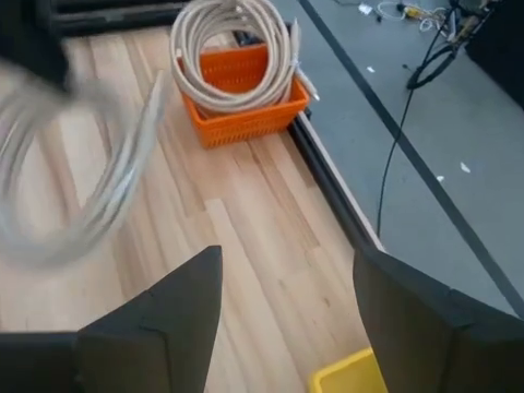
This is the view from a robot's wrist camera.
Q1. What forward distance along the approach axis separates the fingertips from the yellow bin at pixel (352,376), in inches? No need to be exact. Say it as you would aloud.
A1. seven inches

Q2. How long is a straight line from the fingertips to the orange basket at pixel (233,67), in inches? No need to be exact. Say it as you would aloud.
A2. seventeen inches

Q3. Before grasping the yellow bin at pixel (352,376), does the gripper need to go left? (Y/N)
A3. N

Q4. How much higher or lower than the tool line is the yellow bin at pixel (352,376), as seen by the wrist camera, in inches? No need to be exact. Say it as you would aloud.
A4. down by nine inches

